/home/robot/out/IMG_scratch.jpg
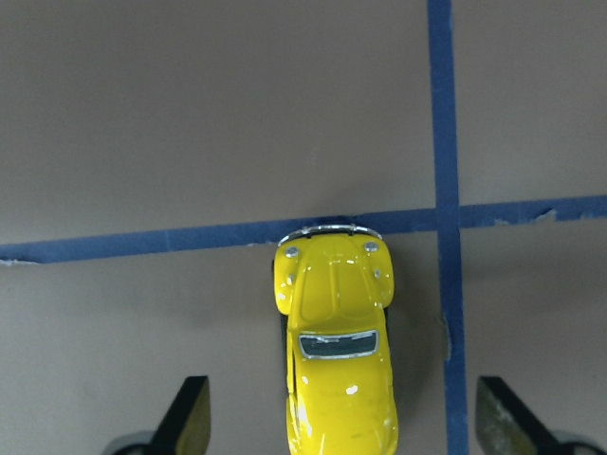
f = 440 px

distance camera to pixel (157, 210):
19.0 centimeters
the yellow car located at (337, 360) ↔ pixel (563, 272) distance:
11.2 centimeters
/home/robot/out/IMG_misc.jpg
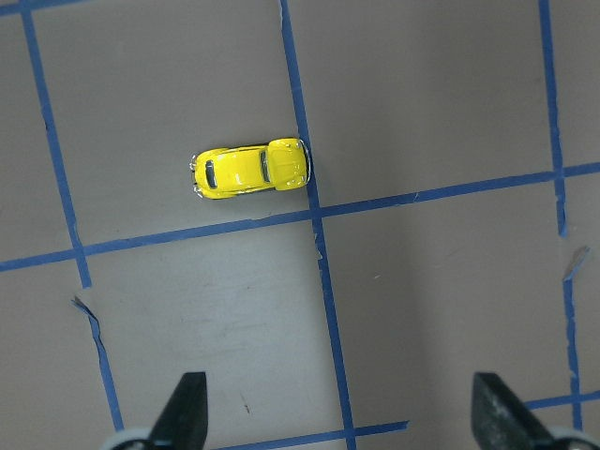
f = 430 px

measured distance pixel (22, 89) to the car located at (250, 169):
23.9 centimeters
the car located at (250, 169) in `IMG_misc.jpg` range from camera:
39.0 centimeters
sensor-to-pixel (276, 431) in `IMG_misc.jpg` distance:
46.6 centimeters
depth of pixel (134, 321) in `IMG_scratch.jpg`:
19.6 centimeters
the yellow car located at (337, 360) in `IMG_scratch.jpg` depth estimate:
16.2 centimeters
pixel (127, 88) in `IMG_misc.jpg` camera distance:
41.7 centimeters
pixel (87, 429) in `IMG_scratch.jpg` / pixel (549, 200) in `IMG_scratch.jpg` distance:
23.2 centimeters
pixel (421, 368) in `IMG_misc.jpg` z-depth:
45.6 centimeters
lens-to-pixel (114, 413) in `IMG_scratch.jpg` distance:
20.2 centimeters
